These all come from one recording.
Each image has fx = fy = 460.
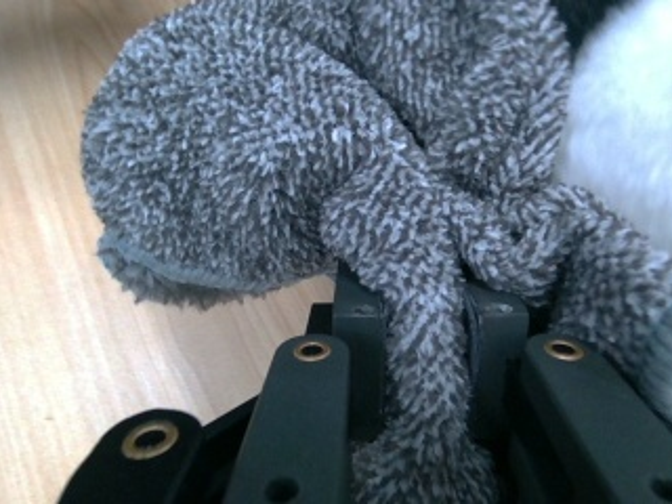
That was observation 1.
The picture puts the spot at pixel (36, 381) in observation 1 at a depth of 6.9 inches.
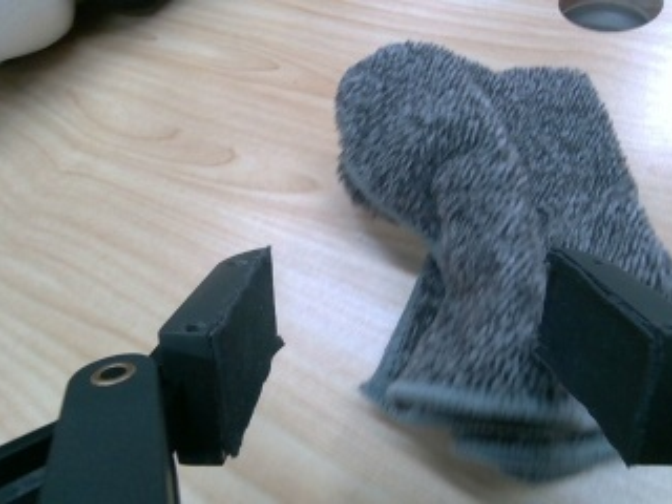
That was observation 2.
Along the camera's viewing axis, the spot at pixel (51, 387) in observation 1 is 6.9 inches out.
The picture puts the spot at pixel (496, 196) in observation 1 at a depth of 3.2 inches.
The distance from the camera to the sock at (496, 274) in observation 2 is 4.3 inches.
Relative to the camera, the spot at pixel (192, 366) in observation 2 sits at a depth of 2.8 inches.
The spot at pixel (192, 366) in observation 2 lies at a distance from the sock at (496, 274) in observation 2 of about 2.9 inches.
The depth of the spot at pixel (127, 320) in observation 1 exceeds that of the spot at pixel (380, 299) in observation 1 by 3.9 inches.
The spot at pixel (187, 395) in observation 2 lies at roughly 2.8 inches from the camera.
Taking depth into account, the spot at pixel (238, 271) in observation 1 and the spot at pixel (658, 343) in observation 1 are 2.9 inches apart.
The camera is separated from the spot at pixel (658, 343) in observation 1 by 2.3 inches.
